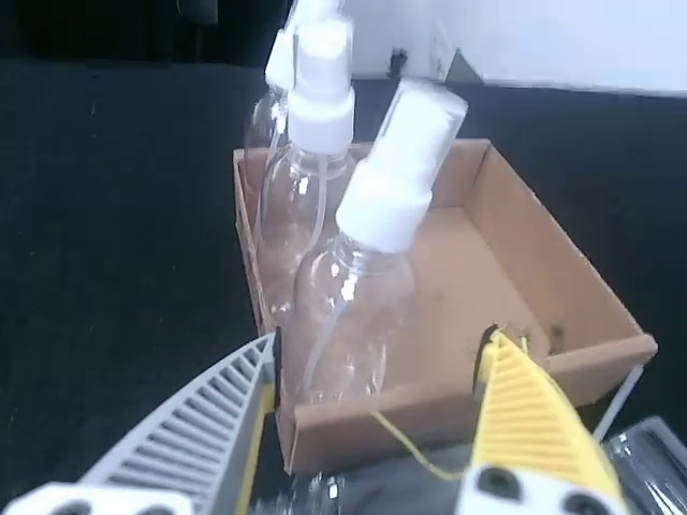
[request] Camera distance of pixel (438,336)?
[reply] 26.7 cm
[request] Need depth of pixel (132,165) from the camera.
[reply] 33.1 cm
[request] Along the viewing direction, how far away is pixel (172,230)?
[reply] 29.6 cm
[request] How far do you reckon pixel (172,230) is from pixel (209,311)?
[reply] 6.7 cm
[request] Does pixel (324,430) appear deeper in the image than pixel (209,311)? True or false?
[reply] false
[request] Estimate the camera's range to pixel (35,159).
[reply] 32.4 cm
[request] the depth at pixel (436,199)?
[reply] 33.2 cm
